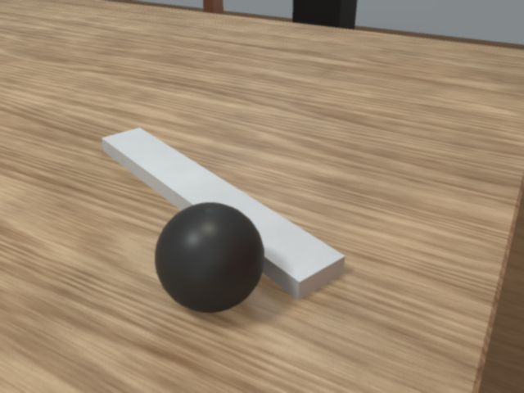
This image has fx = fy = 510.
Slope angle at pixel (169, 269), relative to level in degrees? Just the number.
75
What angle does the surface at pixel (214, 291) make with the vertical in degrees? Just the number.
0
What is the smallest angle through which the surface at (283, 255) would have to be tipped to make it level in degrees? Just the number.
0
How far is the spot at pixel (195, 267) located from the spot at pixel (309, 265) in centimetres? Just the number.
5.6
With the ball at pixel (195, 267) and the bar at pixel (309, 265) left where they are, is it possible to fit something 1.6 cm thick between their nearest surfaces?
No
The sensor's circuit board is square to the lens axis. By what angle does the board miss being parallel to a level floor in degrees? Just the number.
60
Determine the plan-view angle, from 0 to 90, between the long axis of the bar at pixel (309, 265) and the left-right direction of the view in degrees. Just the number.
50
